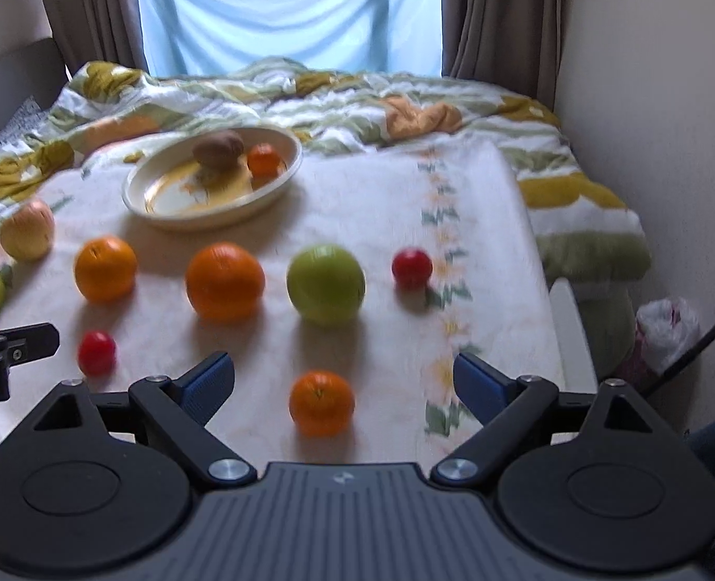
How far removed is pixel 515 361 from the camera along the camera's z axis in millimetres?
233

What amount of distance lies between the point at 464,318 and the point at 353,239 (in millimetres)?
116

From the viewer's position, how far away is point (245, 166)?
0.405 metres

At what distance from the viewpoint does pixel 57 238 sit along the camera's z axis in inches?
13.31

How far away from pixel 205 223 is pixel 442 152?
0.907ft

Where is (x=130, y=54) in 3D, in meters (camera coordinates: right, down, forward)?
(-0.935, -0.969, 1.188)

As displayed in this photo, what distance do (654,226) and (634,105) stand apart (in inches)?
11.61

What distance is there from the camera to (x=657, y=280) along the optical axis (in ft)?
2.142

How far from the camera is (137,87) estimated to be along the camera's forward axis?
0.900m

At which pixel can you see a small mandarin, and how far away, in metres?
[323,403], 0.196 metres

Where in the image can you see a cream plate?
(157,214)

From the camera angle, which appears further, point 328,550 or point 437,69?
point 437,69

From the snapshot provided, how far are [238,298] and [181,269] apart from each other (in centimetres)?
9.2

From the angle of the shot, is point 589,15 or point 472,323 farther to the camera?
point 589,15

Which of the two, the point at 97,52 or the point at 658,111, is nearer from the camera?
the point at 658,111

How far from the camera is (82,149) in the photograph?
0.833m

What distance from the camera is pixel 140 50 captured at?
119.9 centimetres

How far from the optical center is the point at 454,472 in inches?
2.35

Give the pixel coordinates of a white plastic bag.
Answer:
[669, 332]

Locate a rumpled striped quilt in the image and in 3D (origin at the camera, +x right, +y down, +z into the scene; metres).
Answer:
(336,94), at (-0.057, -0.565, 1.023)

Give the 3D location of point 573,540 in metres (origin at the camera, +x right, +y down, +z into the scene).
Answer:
(0.030, 0.035, 0.039)
